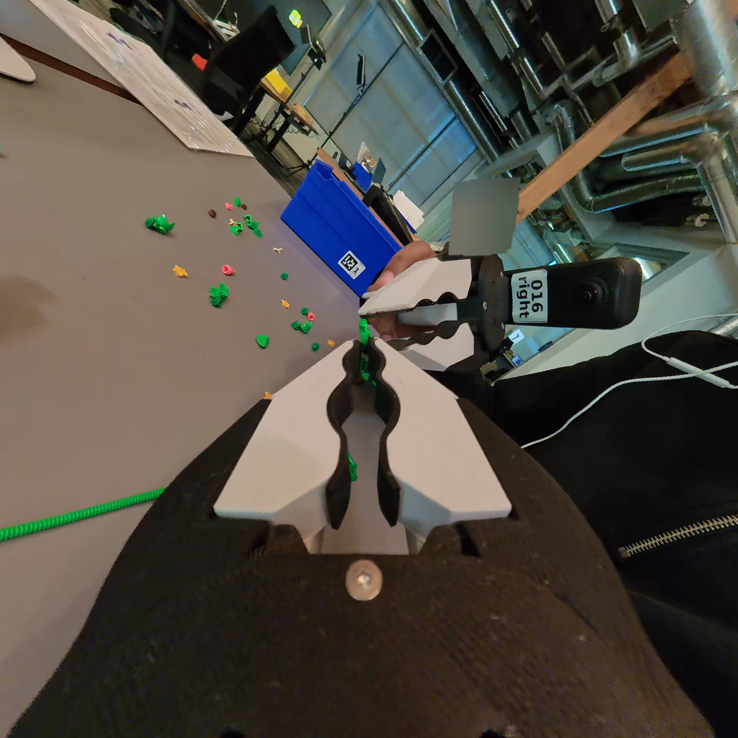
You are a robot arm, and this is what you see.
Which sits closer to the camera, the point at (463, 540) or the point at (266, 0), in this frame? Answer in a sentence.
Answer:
The point at (463, 540) is nearer.
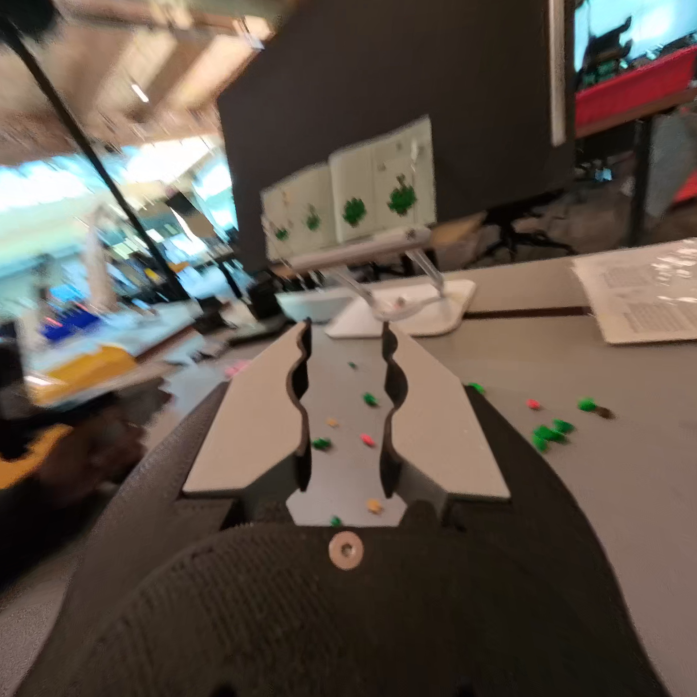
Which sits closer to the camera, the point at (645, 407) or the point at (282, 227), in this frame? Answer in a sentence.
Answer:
The point at (645, 407) is nearer.
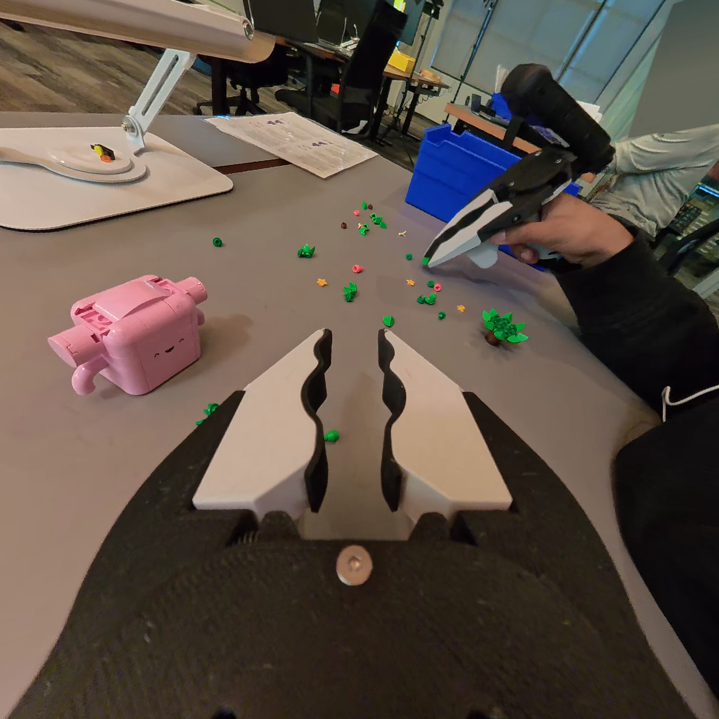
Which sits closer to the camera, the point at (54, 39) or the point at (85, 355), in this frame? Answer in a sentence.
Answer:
The point at (85, 355) is nearer.
